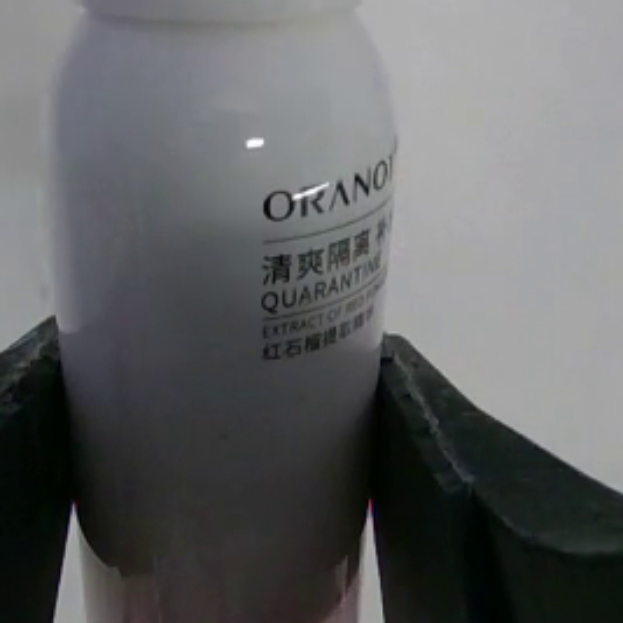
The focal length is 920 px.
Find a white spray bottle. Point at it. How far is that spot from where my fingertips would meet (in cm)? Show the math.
Where the fingertips would meet: at (223, 349), depth ≈ 14.9 cm
White spray bottle: at (222, 150), depth ≈ 9.2 cm
Forward = object depth - fingertip depth = 9.2 - 14.9 = -5.7 cm
Right of the fingertips ≈ 0.2 cm
Down from the fingertips ≈ -2.6 cm
Distance = √(forward² + right² + down²) = √((-5.7)² + 0.2² + (-2.6)²) = 6.3 cm
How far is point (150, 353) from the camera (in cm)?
10.1
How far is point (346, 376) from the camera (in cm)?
11.0
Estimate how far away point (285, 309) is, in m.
0.100
